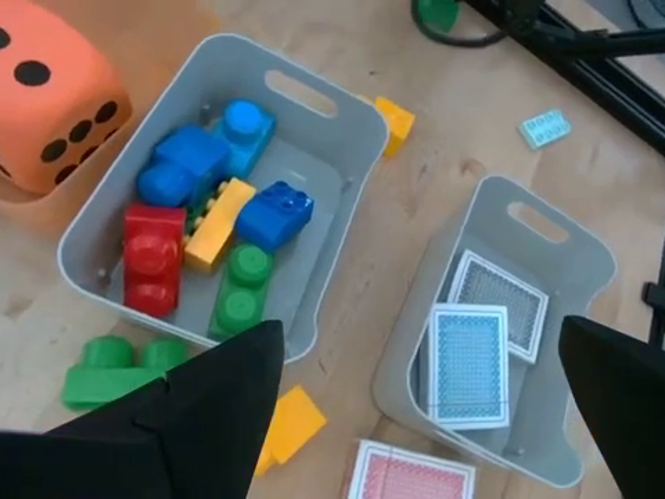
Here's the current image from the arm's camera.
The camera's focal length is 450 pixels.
distance from camera to the point at x=39, y=165? Tell me briefly. Answer: Maybe 0.271 metres.
In terms of distance from the camera, does the point at x=539, y=32 exceed the green brick at x=114, y=366? True or false? Answer: true
Between the point at x=135, y=63 and the point at x=38, y=151, what's closest to the camera? Answer in a sentence. Answer: The nearer one is the point at x=38, y=151.
Please compare the point at x=197, y=104 and the point at x=94, y=115 and say which is nearer to the camera. Answer in a sentence. Answer: The point at x=94, y=115 is closer.
how about the point at x=360, y=211, is it farther than 0.8 metres from the camera
True or false? Answer: false
What distance separates the point at x=39, y=165 from the green brick at x=114, y=366? Tell me briefly. Answer: Best guess: 0.122 metres.
